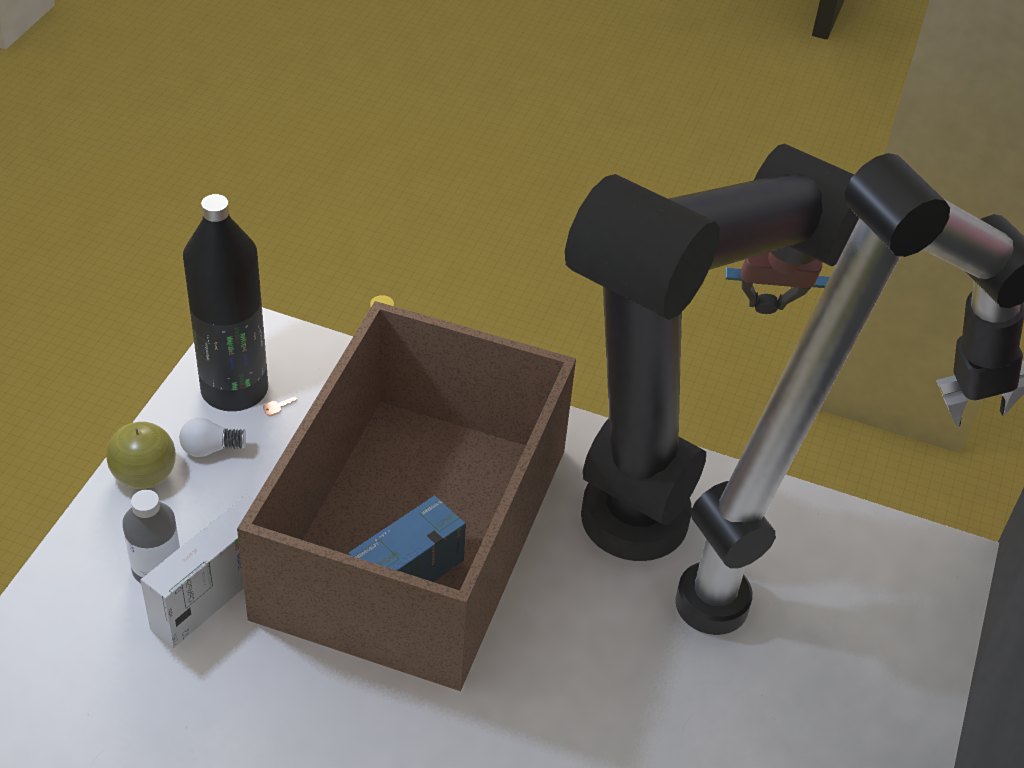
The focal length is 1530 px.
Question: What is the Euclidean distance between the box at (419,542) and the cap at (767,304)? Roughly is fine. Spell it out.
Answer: Fifty-four centimetres

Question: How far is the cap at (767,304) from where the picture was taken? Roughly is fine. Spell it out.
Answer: One hundred ninety-two centimetres

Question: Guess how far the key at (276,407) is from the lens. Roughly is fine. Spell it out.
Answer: One hundred ninety-seven centimetres

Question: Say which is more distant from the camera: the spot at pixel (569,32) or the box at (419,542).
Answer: The spot at pixel (569,32)

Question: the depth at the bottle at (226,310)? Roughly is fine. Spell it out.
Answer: One hundred eighty-four centimetres

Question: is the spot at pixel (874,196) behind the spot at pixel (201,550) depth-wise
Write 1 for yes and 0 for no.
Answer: 0

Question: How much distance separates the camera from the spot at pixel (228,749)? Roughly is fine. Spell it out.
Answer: One hundred sixty-four centimetres

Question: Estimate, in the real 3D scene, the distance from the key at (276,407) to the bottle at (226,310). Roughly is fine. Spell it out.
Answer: Eighteen centimetres

